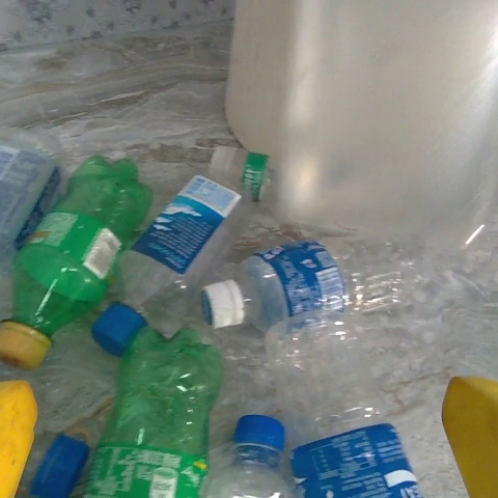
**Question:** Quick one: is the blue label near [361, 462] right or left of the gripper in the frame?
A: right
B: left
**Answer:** A

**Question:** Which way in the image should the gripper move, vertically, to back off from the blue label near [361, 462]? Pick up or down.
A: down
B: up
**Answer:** B

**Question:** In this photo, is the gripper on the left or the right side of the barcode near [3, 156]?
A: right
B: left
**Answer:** A

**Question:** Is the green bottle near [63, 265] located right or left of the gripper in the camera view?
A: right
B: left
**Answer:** B

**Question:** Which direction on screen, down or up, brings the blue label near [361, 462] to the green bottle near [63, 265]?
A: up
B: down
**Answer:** A

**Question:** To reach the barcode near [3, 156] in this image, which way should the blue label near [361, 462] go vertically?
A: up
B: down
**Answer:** A

